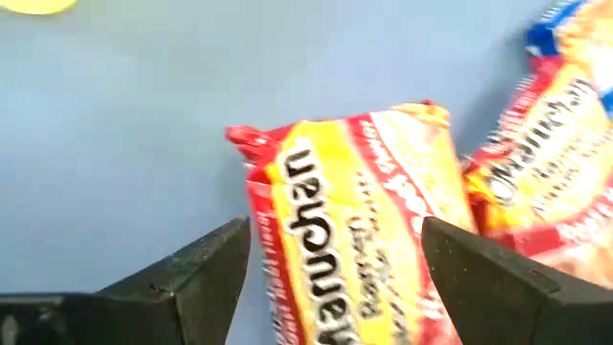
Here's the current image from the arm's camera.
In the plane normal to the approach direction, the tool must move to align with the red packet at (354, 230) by 7 mm right and 3 mm down.
